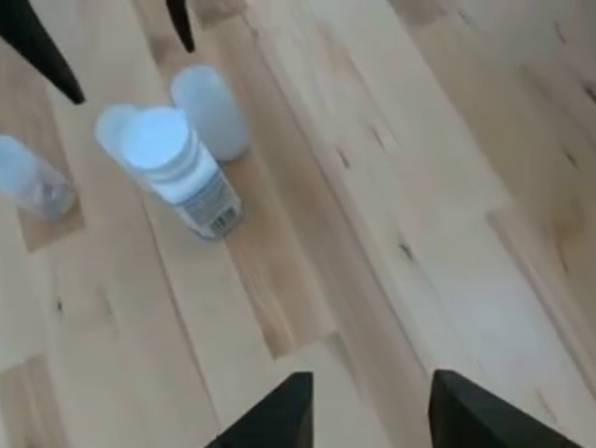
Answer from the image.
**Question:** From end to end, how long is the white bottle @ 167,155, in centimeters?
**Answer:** 8.9 cm

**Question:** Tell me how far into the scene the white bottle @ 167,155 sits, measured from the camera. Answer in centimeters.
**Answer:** 28.3 cm

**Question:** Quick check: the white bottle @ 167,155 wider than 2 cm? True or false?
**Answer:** true

